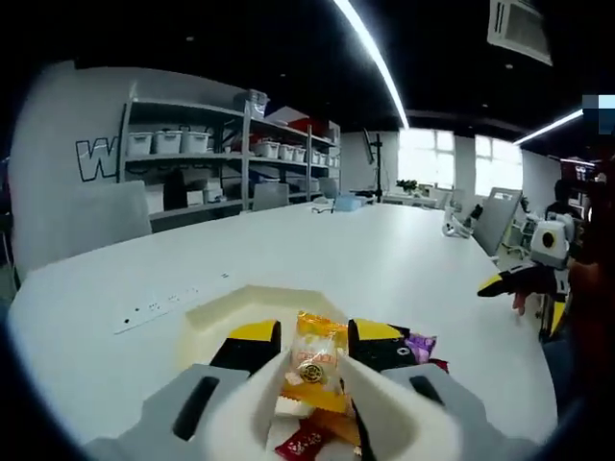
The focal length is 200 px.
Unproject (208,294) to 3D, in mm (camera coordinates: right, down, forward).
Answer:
(-182, 110, 312)

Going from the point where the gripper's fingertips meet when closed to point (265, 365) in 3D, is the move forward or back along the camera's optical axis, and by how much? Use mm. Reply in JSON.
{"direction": "back", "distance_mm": 58}

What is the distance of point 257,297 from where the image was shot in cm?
28.3

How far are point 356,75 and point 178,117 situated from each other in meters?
2.803

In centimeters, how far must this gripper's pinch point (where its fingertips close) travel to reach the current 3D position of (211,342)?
15.9

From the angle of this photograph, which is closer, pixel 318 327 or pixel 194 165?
pixel 318 327

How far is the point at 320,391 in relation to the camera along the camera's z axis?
3.61 inches

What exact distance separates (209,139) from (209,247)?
97.31 inches

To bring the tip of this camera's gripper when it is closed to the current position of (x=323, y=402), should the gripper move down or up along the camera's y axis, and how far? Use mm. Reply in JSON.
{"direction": "down", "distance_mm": 50}

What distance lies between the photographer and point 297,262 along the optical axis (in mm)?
468

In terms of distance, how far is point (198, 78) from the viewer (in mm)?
1882

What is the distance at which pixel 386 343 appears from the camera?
7.8cm

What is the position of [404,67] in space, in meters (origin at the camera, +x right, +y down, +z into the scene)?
(1.467, -2.617, 2.206)

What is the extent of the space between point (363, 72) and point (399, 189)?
2.209 m

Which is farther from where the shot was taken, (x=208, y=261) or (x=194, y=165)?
(x=194, y=165)

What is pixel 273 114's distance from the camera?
10.614 ft

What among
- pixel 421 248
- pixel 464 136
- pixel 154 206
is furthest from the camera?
pixel 464 136

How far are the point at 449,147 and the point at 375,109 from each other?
230.8 cm

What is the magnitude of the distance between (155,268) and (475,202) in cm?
603.4

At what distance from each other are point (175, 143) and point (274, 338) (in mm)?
2087

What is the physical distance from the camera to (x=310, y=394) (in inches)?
3.56

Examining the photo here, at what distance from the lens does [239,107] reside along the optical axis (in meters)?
2.180

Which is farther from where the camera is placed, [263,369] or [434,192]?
[434,192]

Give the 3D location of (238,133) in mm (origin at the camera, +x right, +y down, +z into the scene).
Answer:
(-1068, -1419, 2586)

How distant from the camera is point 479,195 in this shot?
3999 mm

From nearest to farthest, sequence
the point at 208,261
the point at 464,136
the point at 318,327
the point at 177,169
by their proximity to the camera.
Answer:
the point at 318,327 → the point at 208,261 → the point at 177,169 → the point at 464,136

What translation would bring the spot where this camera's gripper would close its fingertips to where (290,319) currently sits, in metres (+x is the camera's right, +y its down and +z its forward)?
(-0.026, 0.068, 0.131)
